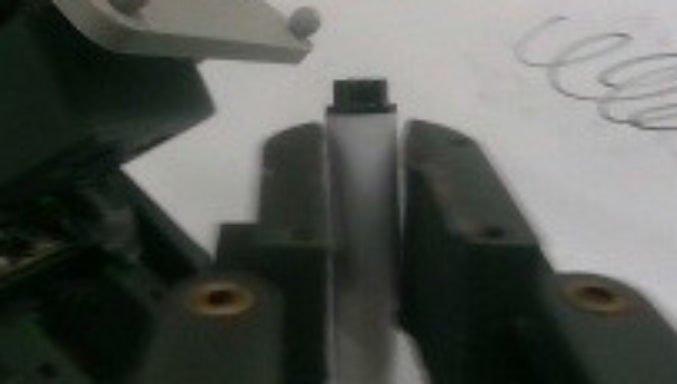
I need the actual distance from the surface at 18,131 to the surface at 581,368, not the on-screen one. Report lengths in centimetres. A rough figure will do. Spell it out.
Nine centimetres.
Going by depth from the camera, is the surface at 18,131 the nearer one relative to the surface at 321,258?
No.
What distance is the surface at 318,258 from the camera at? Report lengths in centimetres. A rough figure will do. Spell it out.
Eight centimetres.
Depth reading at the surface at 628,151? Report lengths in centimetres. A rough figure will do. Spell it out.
Twenty-three centimetres.
